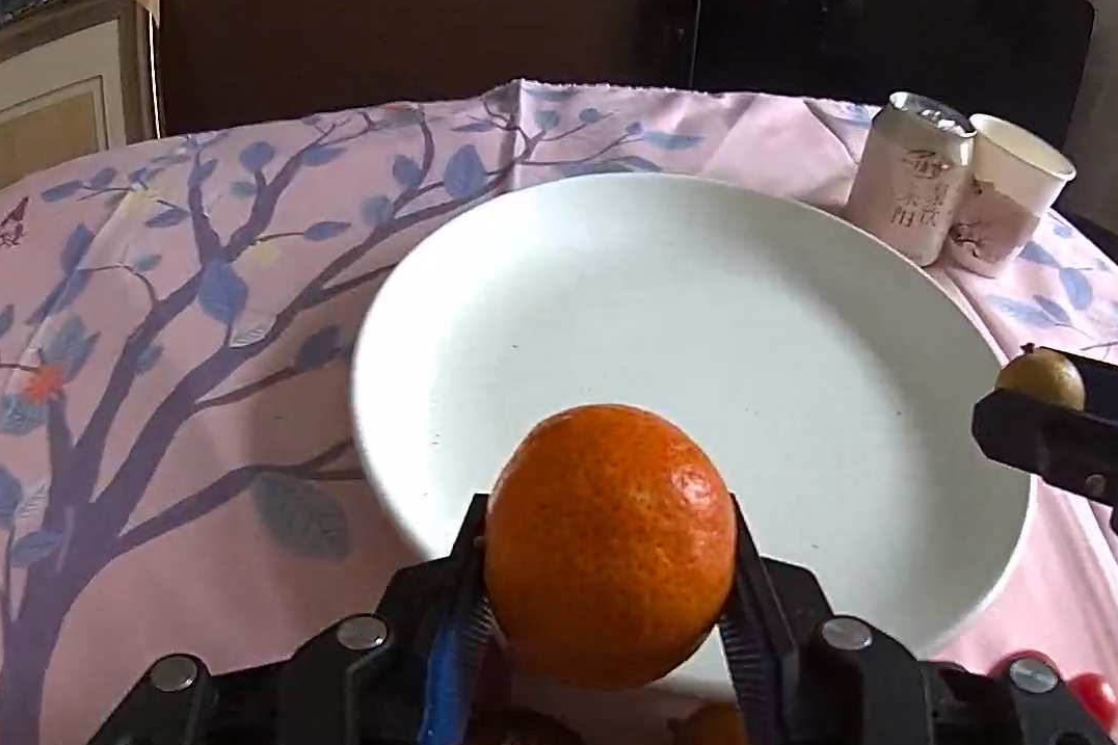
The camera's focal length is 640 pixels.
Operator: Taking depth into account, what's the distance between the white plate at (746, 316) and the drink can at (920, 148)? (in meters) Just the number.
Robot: 0.139
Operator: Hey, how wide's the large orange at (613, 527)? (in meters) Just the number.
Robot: 0.039
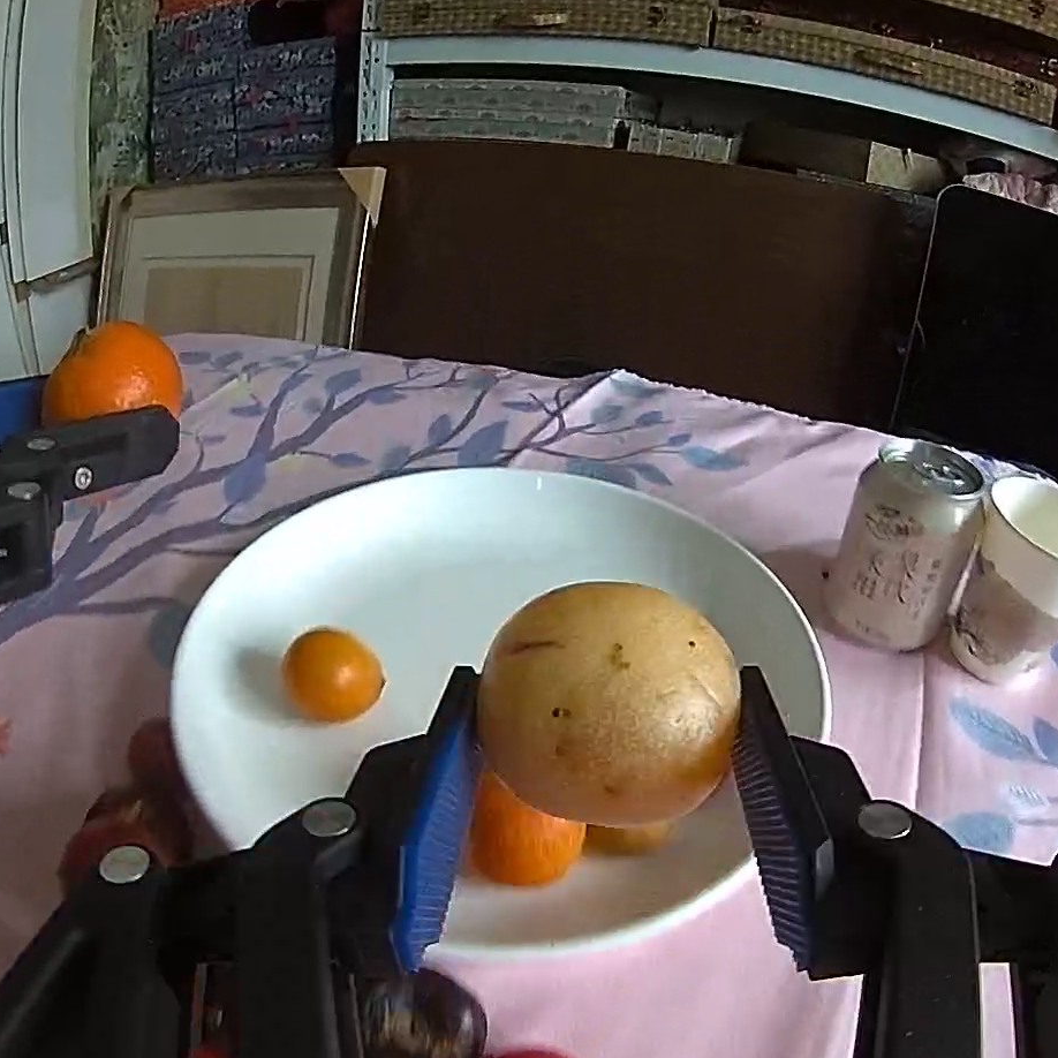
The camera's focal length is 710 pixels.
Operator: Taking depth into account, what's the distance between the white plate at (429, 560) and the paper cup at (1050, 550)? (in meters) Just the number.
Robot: 0.288
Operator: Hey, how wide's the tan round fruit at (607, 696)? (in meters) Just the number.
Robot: 0.040
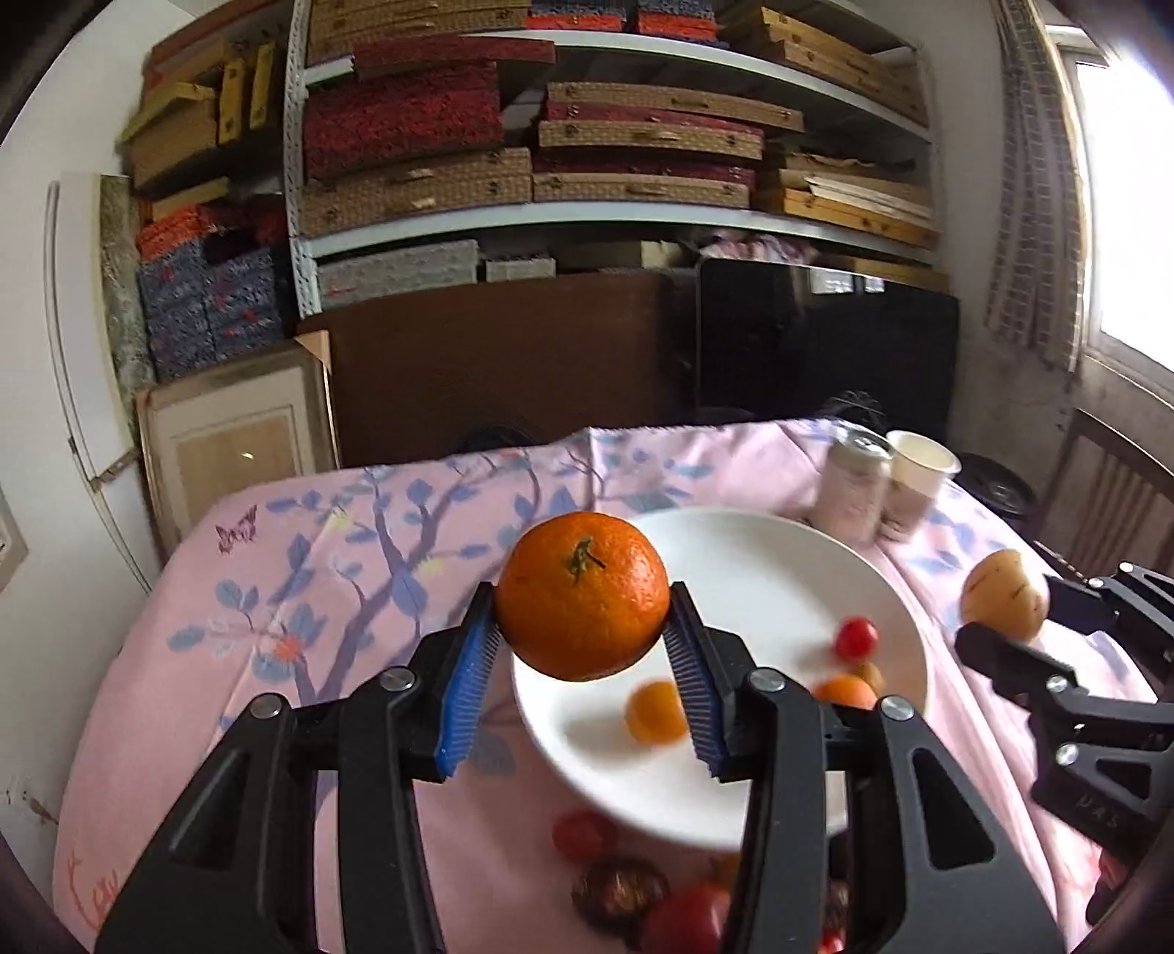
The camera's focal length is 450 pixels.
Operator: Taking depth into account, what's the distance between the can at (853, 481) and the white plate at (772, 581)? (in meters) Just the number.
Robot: 0.108
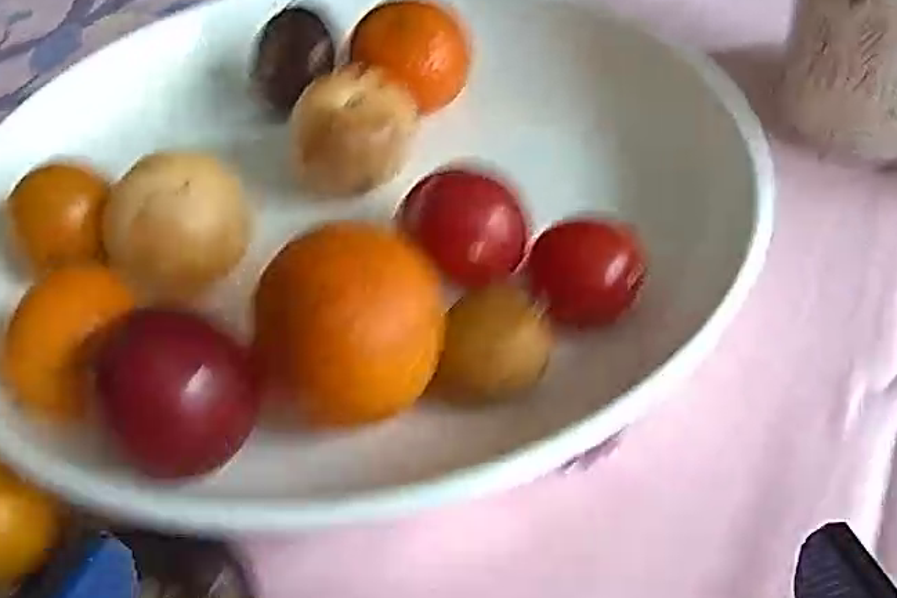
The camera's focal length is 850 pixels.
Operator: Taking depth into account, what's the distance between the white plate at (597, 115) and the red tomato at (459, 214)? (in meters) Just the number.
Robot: 0.101
